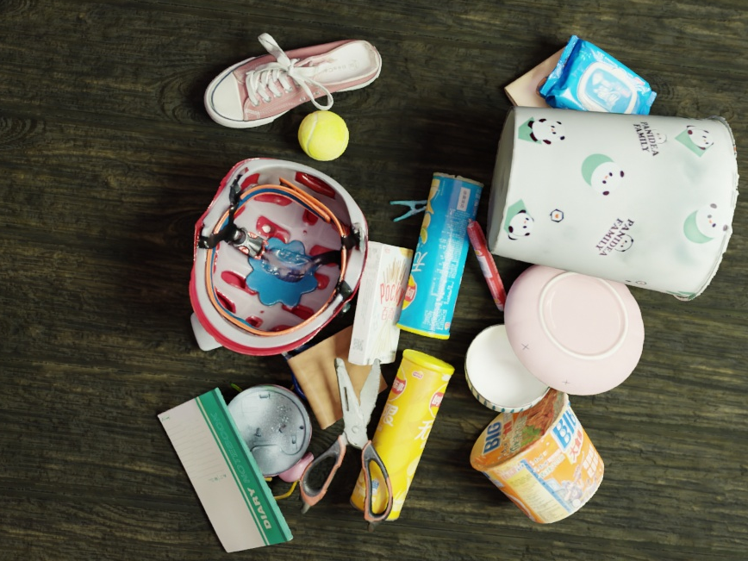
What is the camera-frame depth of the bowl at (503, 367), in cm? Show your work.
Opposite edges: (479, 333), (532, 407)
Actual size across the view: about 12.0 cm
Apparent size = sqrt((532 - 479)^2 + (407 - 333)^2) = 91 px
Focal length: about 790 px
Depth = focal length * actual size / apparent size = 790 * 12.0 / 91 = 104.2 cm
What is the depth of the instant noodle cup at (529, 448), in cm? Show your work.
Opposite edges: (502, 413), (558, 521)
Actual size across the view: about 15.7 cm
Apparent size = sqrt((558 - 502)^2 + (521 - 413)^2) = 122 px
Depth = focal length * actual size / apparent size = 790 * 15.7 / 122 = 101.7 cm
